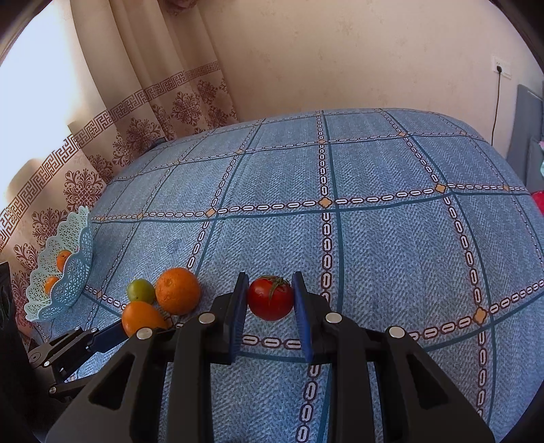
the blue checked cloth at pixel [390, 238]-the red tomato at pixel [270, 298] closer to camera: The red tomato
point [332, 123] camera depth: 12.7 inches
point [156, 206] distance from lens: 10.6 inches
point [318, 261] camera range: 6.3 inches
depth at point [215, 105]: 35.6 inches
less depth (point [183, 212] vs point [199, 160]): Point [183, 212]
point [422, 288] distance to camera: 4.6 inches
